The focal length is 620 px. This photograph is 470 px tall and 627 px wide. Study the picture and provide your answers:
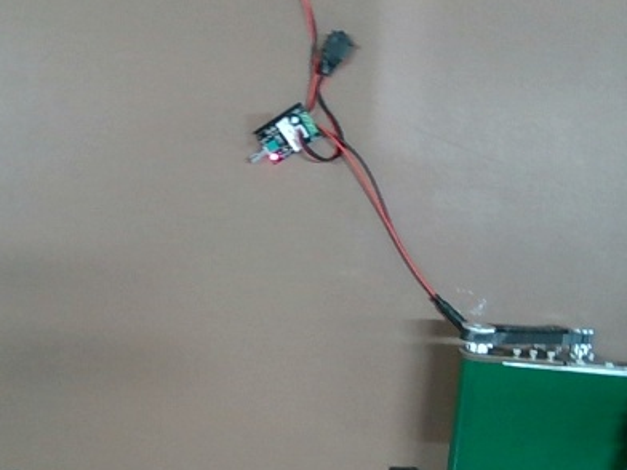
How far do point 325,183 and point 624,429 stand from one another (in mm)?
324

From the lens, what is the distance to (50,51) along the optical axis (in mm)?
537

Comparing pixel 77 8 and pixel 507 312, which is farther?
pixel 507 312

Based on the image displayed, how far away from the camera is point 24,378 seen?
55.6 centimetres

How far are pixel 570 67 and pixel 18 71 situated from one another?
0.494 metres

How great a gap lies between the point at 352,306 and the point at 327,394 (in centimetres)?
8.7

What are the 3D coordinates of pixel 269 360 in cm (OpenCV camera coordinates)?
(-4.2, 11.7, 57.6)

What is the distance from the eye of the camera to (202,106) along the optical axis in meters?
0.553

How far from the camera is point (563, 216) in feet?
1.933

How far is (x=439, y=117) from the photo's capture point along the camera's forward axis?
22.54 inches

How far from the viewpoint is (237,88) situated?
555 mm

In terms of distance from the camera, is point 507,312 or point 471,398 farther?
point 507,312

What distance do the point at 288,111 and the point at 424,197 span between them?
0.146 meters

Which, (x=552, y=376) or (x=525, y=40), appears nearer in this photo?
(x=552, y=376)

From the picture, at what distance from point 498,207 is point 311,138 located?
0.597 feet

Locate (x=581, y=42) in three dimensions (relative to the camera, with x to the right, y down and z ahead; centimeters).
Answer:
(23.6, -17.1, 57.8)

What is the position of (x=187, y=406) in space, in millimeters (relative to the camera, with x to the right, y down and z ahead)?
(-119, 162, 573)

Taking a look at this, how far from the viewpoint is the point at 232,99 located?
1.821 ft

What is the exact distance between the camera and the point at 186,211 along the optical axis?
0.559 meters

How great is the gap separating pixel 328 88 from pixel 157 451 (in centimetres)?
37.4

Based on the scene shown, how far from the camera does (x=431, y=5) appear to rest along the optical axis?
1.850 feet
